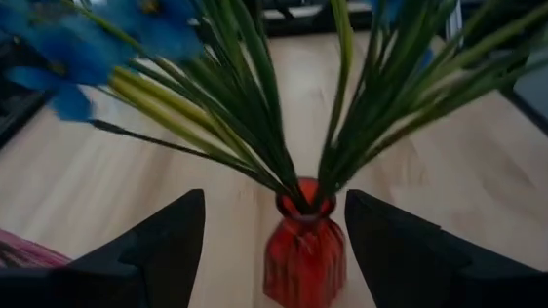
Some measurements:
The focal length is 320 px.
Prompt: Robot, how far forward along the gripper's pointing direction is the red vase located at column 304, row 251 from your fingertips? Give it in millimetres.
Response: Still 73 mm.

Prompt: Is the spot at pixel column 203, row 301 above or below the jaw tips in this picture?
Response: In the picture, the spot at pixel column 203, row 301 is below the jaw tips.

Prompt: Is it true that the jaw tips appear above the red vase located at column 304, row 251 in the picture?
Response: Yes.

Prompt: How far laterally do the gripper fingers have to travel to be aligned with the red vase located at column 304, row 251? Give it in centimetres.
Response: About 2.5 cm right, I think.

